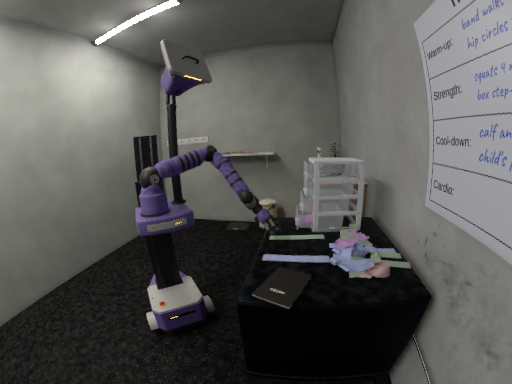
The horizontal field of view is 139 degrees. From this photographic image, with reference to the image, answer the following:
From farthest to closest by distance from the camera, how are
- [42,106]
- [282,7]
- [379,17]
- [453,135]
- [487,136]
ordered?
[282,7]
[42,106]
[379,17]
[453,135]
[487,136]

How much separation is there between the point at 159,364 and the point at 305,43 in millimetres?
3642

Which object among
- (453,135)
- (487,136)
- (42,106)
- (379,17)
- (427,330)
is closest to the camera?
(487,136)

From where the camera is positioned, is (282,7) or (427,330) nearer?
(427,330)

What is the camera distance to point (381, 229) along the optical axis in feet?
3.781

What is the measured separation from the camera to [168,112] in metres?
1.025

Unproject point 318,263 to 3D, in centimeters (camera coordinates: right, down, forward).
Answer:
(27.8, 31.8, 87.6)

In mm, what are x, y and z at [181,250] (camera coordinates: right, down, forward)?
(-856, 672, 2264)

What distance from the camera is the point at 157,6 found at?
1279 millimetres

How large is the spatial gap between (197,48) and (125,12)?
1.314m

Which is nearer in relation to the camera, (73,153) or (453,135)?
(453,135)

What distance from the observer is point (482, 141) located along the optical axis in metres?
0.331

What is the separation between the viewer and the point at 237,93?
2.754 m

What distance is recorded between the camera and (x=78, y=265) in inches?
63.14

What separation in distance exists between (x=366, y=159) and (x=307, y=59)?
1792 millimetres

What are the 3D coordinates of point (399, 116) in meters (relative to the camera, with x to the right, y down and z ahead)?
(0.763, -0.401, 0.894)

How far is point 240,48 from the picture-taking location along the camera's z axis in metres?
2.583

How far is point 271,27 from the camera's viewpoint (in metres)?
2.009

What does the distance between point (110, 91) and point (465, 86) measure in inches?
121.45

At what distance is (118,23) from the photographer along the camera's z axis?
137.4 cm

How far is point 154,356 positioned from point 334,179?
1492mm

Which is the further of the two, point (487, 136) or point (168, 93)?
point (168, 93)

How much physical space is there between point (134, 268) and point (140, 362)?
118.9 cm
